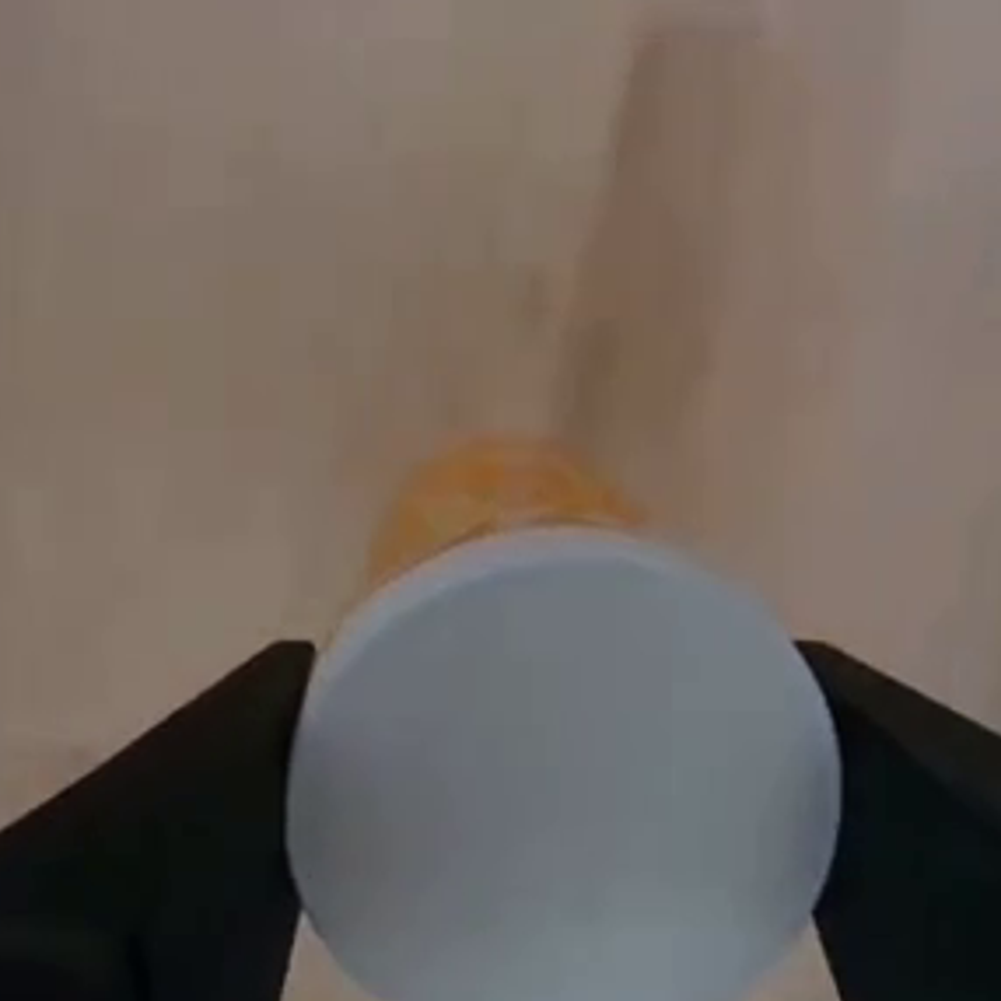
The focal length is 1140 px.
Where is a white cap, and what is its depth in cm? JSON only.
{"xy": [561, 803], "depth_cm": 8.8}
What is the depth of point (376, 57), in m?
0.176
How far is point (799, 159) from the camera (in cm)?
18.6
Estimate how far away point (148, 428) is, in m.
0.188
